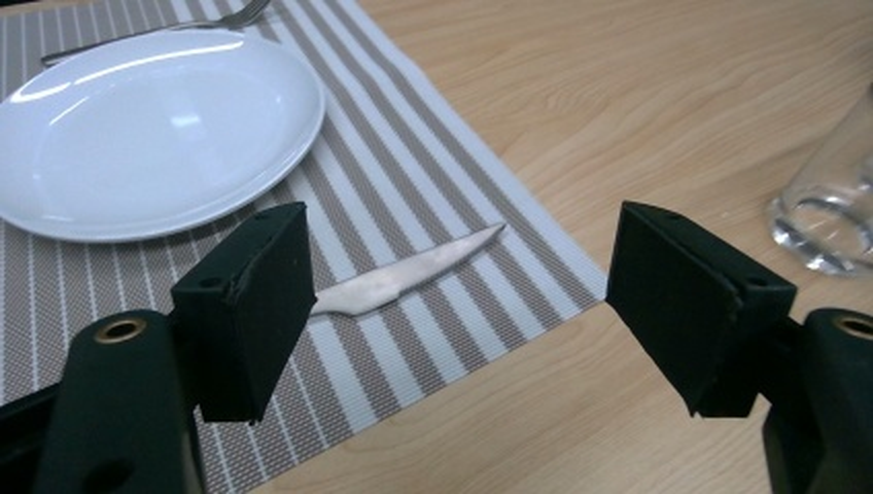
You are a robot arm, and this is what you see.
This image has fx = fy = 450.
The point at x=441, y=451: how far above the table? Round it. About 0 centimetres.
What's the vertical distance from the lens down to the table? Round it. About 20 centimetres.
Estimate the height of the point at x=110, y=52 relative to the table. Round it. About 2 centimetres.
